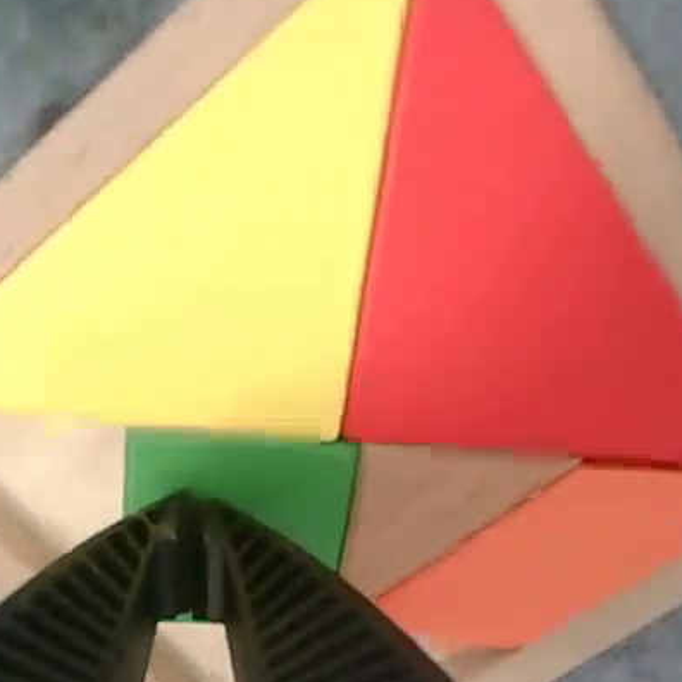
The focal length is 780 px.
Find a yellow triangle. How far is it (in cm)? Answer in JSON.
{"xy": [193, 300], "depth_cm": 11.0}
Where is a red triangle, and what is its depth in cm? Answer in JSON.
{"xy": [522, 326], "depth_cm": 11.1}
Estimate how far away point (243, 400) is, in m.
0.115
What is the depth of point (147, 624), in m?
0.107
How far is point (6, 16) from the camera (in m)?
0.107
